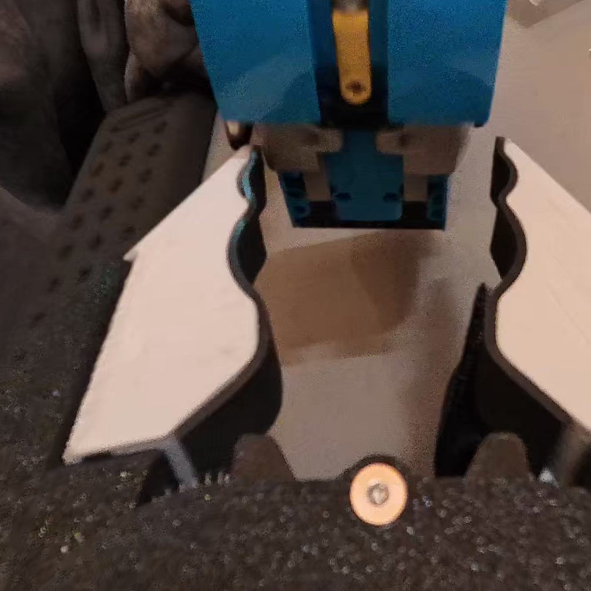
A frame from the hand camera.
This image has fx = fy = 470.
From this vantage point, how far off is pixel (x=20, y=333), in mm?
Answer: Approximately 297 mm
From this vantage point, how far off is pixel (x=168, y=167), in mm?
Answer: Approximately 305 mm
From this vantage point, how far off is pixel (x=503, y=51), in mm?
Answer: Approximately 234 mm
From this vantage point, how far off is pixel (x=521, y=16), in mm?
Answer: Approximately 237 mm
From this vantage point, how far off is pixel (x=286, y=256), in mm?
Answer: Approximately 255 mm
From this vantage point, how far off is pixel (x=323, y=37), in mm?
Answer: Approximately 93 mm
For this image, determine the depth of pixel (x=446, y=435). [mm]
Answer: Approximately 183 mm
